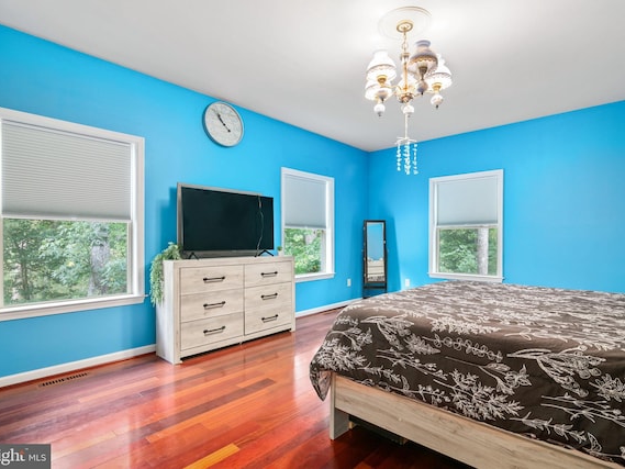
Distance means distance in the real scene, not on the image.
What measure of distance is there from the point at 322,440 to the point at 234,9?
2.66 meters

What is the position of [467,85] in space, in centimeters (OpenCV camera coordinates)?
(150, -144, 316)

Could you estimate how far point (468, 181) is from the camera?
4.58 meters

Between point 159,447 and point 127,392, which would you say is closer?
point 159,447

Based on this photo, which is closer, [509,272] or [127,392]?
[127,392]

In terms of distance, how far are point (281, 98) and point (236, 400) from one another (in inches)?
114

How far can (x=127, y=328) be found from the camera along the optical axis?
3074 millimetres

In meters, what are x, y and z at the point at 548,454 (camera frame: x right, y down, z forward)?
(0.85, 0.79, 1.16)

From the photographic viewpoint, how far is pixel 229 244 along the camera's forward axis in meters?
3.52

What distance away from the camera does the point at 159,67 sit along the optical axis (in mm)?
2993

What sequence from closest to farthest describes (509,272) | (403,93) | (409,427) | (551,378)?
(551,378) < (409,427) < (403,93) < (509,272)

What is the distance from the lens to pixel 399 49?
2588 millimetres

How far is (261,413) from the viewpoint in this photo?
2.09 metres

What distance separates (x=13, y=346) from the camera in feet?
8.31

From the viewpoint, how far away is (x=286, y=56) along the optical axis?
274 cm

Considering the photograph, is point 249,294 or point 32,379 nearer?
point 32,379

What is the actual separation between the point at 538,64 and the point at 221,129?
120 inches

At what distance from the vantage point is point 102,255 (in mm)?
3025

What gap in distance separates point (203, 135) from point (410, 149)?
2.98 meters

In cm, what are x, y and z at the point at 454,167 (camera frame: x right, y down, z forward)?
(203, -96, 470)

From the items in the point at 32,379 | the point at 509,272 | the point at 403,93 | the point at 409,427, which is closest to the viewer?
the point at 409,427

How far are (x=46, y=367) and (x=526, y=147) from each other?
5.36 metres

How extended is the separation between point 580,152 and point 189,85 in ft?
14.1
